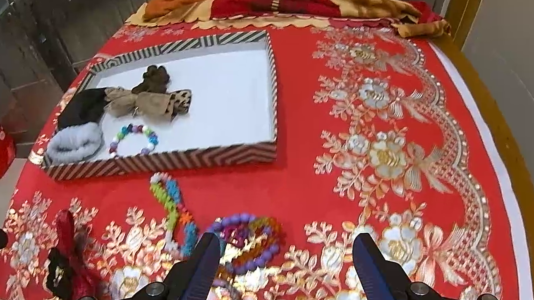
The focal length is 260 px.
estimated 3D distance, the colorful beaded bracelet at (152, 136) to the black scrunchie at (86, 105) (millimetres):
133
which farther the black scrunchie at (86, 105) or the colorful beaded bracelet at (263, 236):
black scrunchie
